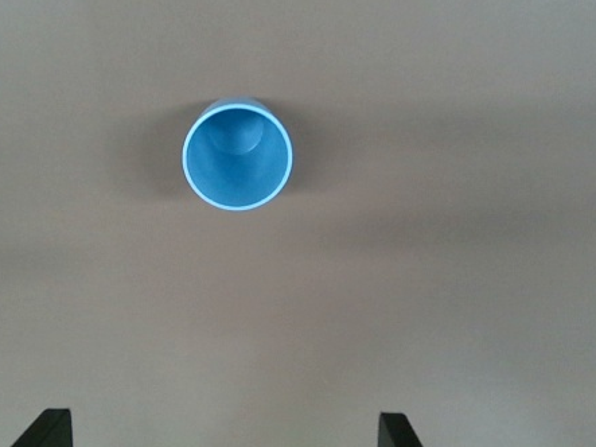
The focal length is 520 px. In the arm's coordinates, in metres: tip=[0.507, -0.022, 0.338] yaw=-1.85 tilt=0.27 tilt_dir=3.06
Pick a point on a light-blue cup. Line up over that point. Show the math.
Light-blue cup: at (238, 154)
Where the gripper would land: (228, 174)
Gap right in the image ≈ 0.009 m
Gap up in the image ≈ 0.007 m
Image right, in the arm's axes = (cos(yaw), sin(yaw)) = (cos(-1.85), sin(-1.85)) = (-0.276, -0.961)
Image up, in the arm's axes = (-sin(yaw), cos(yaw)) = (0.961, -0.276)
Move = gap right × image right + gap up × image up = 0.009 × (-0.276, -0.961) + 0.007 × (0.961, -0.276) = (0.004, -0.011) m
New position = tip + move = (0.507, -0.022) + (0.004, -0.011) = (0.511, -0.033) m
Distance to move = √(0.004² + (-0.011)²) = 0.012 m
Lined up already (within 0.02 m)? 0.012 < 0.02, so yes
